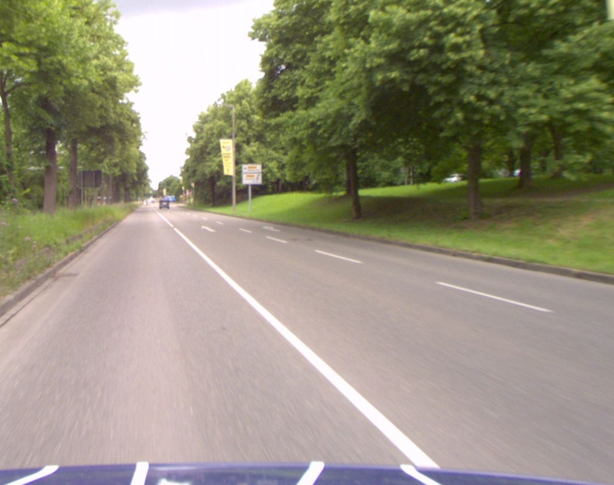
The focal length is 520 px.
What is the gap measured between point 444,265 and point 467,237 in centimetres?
465

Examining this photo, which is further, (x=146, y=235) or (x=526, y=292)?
(x=146, y=235)

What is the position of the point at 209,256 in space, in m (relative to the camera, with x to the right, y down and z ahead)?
(-2.76, 0.41, 14.32)

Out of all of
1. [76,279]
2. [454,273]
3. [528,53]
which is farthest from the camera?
[528,53]

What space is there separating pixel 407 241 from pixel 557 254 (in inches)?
172

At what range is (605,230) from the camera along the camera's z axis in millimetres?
16254

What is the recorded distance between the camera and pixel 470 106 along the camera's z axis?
1702cm

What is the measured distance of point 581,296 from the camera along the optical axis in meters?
10.2

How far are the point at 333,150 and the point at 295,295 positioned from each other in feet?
64.9

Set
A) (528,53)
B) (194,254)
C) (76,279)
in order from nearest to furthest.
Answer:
(76,279)
(194,254)
(528,53)

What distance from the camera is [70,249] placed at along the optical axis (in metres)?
14.6

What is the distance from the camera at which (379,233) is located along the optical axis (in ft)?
68.0

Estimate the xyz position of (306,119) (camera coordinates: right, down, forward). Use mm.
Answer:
(-224, -5581, 24332)

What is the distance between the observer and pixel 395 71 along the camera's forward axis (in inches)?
650

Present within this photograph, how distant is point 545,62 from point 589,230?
4994mm

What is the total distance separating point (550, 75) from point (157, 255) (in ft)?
40.1

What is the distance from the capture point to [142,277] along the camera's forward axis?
34.3 ft

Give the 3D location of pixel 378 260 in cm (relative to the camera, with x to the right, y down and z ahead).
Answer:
(155, 43, 1415)

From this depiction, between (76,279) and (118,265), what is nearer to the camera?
(76,279)

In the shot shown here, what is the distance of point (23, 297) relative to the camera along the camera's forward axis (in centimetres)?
763

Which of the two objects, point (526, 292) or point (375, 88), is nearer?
point (526, 292)

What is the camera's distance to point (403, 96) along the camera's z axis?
19.6m

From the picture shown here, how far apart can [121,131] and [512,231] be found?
21.6 m
